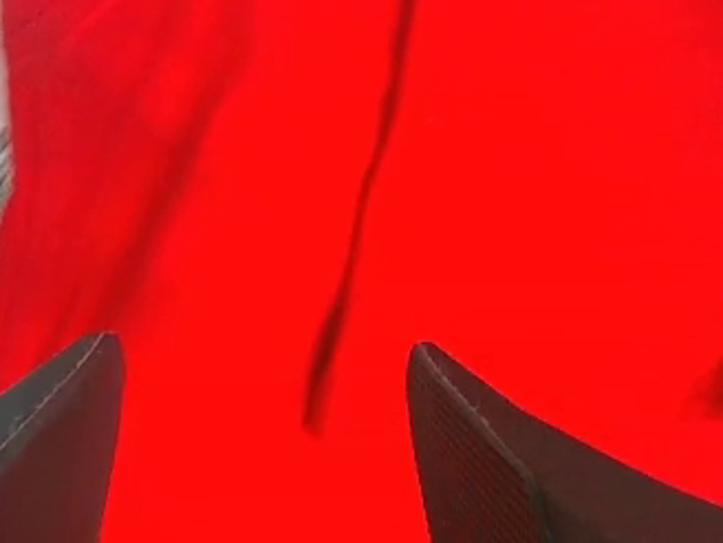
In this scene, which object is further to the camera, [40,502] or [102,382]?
[102,382]

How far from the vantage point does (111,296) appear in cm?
20.0

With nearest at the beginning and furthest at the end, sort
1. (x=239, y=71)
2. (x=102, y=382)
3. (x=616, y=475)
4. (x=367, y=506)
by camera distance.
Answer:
(x=616, y=475) < (x=102, y=382) < (x=239, y=71) < (x=367, y=506)

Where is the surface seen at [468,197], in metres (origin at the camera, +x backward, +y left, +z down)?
(-0.219, -0.026, -0.018)

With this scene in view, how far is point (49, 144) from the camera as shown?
0.182m

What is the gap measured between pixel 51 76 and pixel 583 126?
130 millimetres

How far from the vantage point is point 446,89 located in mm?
204

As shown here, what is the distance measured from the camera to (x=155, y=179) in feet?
0.627

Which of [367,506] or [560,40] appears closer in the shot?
[560,40]

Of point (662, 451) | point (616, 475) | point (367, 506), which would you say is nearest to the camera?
point (616, 475)

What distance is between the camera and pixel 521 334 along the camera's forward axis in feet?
0.809

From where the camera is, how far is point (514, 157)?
0.719 ft

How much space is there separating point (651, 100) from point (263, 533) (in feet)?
0.523

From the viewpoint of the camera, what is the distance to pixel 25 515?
92 millimetres

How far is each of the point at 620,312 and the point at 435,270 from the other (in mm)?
61

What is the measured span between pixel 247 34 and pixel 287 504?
0.445ft

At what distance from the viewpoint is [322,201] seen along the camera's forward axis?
0.207m

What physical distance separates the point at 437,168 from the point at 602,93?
0.154ft

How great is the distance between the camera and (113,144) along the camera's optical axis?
0.185m

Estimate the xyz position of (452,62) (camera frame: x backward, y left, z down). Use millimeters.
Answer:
(-202, -21, -48)

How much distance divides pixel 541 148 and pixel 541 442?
134mm

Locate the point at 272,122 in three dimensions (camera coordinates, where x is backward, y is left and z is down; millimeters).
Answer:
(-193, 20, -34)

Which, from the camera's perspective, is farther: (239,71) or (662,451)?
(662,451)
